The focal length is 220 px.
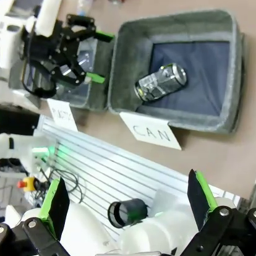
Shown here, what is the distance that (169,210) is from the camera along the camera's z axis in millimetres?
636

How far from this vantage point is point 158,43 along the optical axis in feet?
1.80

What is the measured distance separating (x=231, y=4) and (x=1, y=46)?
499mm

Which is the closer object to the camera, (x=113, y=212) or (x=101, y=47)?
(x=101, y=47)

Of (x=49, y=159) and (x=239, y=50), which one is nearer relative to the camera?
(x=239, y=50)

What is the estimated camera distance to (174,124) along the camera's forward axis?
0.41m

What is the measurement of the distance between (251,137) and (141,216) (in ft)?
1.36

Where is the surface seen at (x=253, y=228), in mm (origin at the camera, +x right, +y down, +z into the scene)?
(60, 48, 89)

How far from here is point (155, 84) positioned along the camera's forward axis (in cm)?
49.5

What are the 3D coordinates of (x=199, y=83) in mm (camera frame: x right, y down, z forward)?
(158, -97, 476)

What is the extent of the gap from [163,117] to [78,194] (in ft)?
1.86

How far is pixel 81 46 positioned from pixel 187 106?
0.44 metres

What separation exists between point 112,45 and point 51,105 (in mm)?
276

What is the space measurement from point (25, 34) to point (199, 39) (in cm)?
36.7

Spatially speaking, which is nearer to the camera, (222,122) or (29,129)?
(222,122)

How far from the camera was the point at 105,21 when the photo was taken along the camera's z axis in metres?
0.71

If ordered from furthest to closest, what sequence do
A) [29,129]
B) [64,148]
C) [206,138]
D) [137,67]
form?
1. [29,129]
2. [64,148]
3. [137,67]
4. [206,138]

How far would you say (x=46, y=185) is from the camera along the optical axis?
3.375 ft

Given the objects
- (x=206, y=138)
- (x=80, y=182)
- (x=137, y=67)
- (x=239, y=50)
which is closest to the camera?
(x=239, y=50)

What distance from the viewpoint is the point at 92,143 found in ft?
2.86

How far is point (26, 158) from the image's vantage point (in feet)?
3.30

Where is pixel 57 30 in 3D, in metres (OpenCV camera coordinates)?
(-0.124, -0.174, 0.364)

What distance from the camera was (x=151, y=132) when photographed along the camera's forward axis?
488mm
